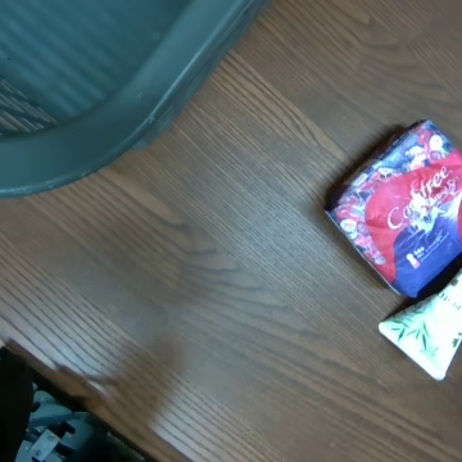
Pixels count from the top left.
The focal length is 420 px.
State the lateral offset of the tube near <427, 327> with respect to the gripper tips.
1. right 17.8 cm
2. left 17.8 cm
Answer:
1
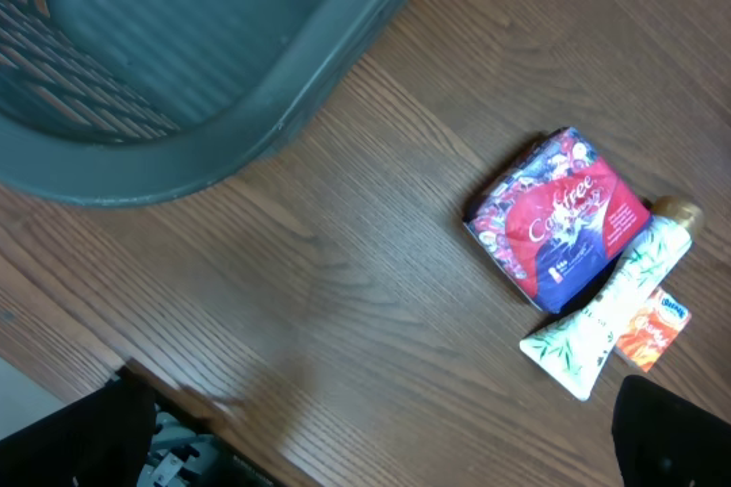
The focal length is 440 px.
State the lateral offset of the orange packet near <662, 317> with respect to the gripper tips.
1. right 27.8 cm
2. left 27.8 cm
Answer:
1
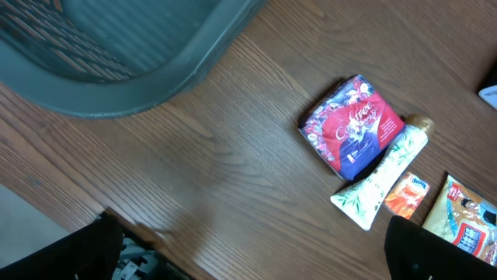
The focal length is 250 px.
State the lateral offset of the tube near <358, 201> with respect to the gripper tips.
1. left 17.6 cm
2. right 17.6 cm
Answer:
2
